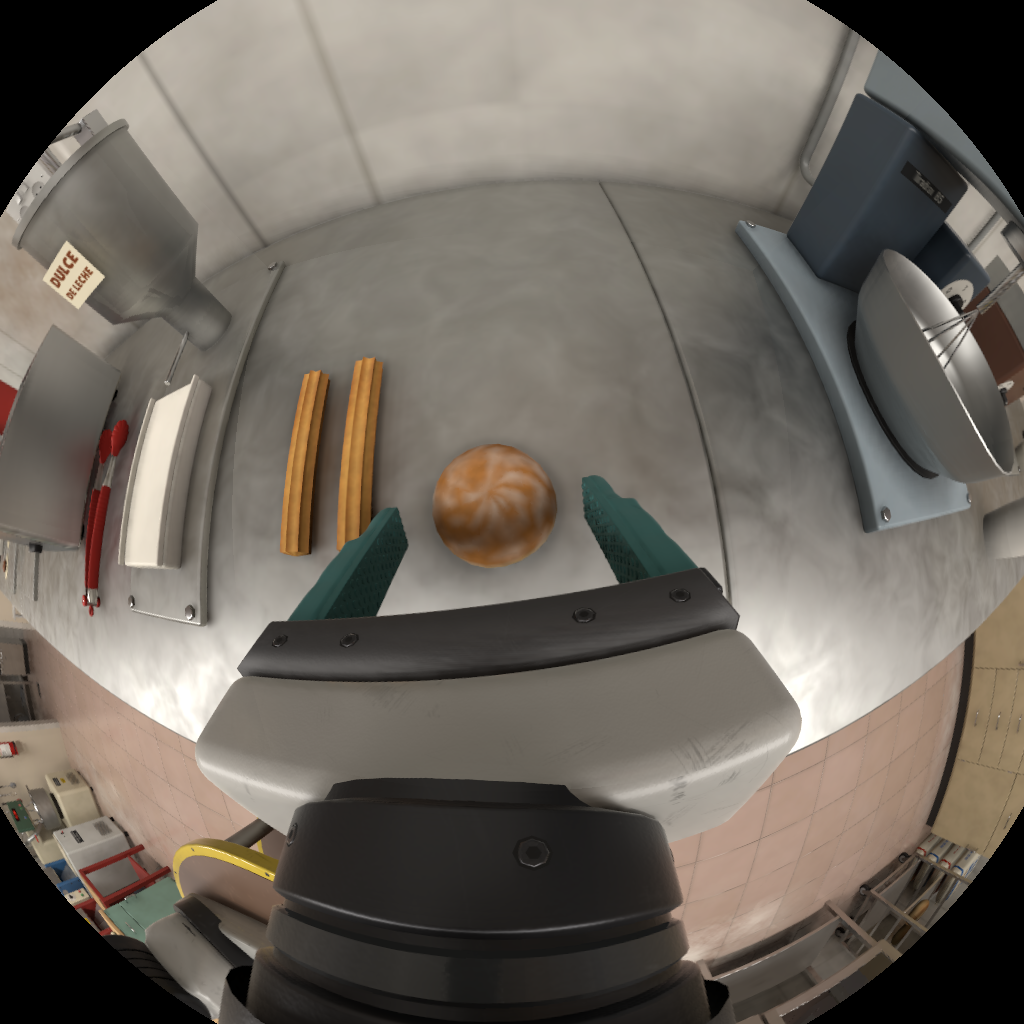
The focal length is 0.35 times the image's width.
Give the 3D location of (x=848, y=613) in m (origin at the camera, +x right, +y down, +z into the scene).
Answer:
(0.277, 0.083, 0.191)

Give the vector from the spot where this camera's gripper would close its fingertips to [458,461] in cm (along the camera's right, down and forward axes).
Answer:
(-1.9, -2.9, 1.1)

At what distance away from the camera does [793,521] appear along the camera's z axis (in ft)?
0.697

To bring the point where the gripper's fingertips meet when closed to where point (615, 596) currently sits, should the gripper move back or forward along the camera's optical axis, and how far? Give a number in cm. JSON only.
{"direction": "back", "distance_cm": 11.5}

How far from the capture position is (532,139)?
10.42 inches

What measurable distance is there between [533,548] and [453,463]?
66mm

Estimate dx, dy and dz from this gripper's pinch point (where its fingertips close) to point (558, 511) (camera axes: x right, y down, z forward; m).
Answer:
(0.040, -0.001, 0.041)

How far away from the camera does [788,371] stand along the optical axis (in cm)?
24.1

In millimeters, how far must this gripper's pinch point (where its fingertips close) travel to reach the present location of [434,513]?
35

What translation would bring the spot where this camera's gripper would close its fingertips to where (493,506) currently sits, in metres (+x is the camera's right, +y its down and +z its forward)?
(0.001, -0.003, -0.004)

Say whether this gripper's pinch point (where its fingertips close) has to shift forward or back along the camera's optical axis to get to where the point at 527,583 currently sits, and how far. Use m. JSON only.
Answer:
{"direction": "forward", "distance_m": 0.032}

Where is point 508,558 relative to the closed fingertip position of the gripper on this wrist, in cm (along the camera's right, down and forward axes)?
(0.9, 2.5, 0.6)

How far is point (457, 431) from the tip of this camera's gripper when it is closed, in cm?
8.6

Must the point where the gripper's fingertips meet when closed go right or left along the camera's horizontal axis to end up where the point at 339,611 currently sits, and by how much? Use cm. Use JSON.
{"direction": "left", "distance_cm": 4.7}

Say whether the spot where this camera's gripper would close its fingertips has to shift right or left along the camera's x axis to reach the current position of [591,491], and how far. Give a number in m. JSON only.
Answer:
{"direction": "right", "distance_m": 0.047}

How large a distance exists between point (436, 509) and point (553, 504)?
65 mm

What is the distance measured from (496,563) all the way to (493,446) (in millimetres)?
66

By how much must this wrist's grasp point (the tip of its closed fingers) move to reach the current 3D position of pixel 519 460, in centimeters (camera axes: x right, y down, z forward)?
(1.5, -2.9, 0.8)

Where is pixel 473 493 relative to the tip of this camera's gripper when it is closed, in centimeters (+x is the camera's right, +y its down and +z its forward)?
(-0.9, -1.0, -0.2)

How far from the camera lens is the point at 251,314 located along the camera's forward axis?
0.946ft
